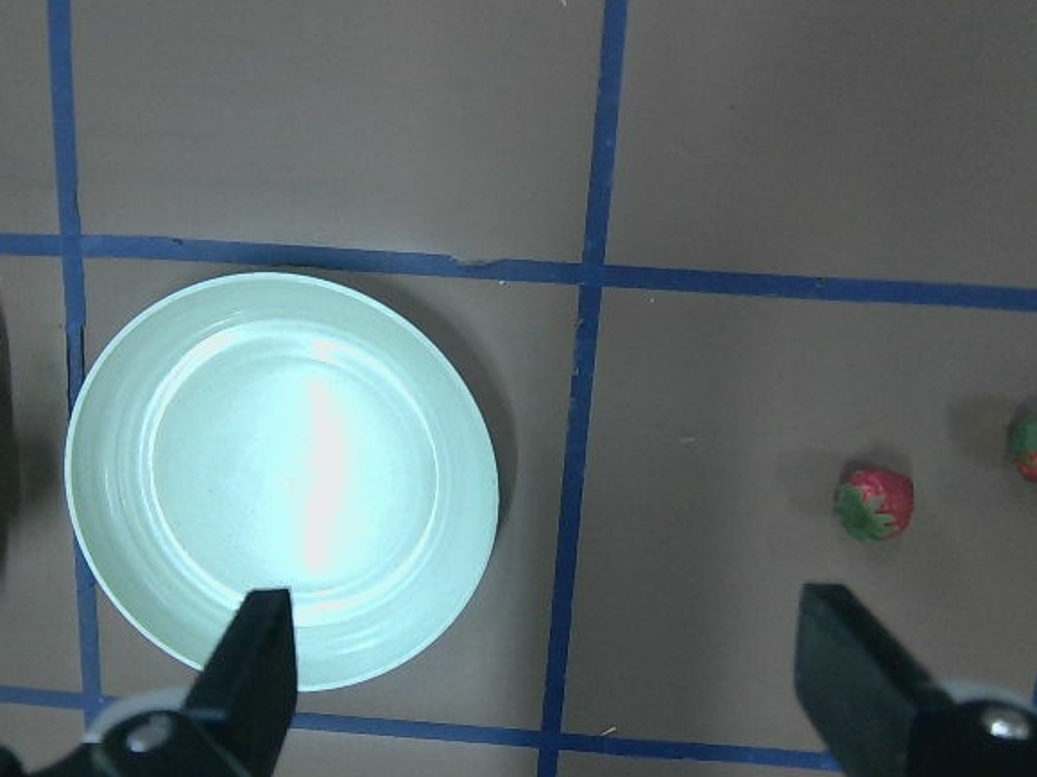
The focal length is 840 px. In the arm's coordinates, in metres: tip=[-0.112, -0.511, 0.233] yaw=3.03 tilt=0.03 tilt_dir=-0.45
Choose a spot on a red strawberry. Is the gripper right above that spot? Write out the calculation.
Red strawberry: pixel (876, 496)
Spot straight below the gripper: (534, 388)
Gap right in the image ≈ 0.148 m
Gap up in the image ≈ -0.044 m
Image right, in the arm's axes = (cos(yaw), sin(yaw)) = (cos(3.03), sin(3.03)) = (-0.994, 0.111)
Image up, in the arm's axes = (-sin(yaw), cos(yaw)) = (-0.111, -0.994)
Move = gap right × image right + gap up × image up = 0.148 × (-0.994, 0.111) + (-0.044) × (-0.111, -0.994) = (-0.142, 0.060) m
New position = tip + move = (-0.112, -0.511) + (-0.142, 0.060) = (-0.254, -0.451) m
Length of the move = √((-0.142)² + 0.060²) = 0.154 m
Lined up (within 0.02 m)? 0.154 ≥ 0.02, so no
